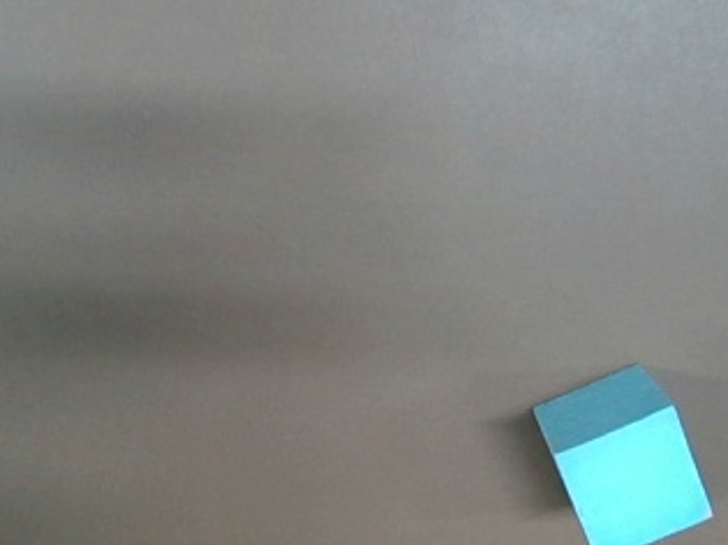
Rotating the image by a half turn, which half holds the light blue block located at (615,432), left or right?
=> left
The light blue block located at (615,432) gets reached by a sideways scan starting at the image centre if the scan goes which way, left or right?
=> right
